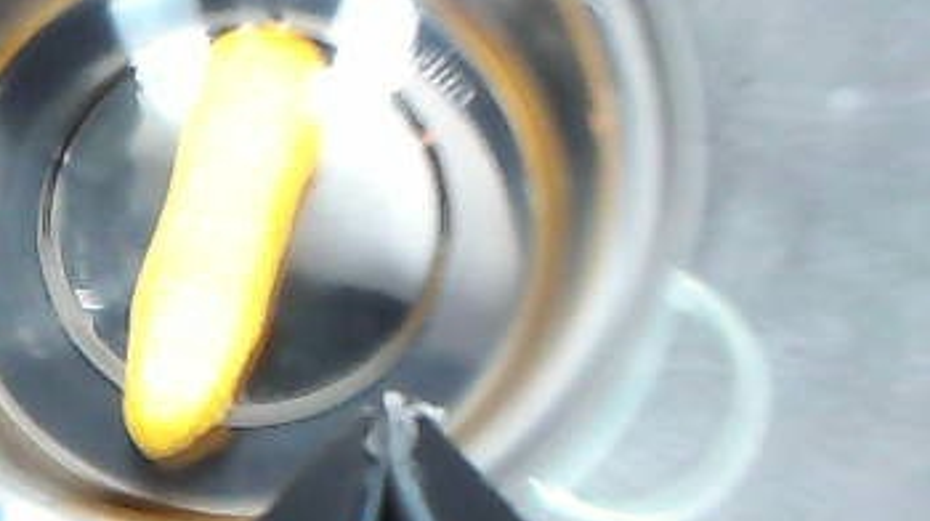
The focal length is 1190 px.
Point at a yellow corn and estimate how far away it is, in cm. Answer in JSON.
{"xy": [248, 155], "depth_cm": 35.1}
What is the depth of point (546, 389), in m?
0.304
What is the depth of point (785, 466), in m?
0.434
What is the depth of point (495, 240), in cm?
39.8
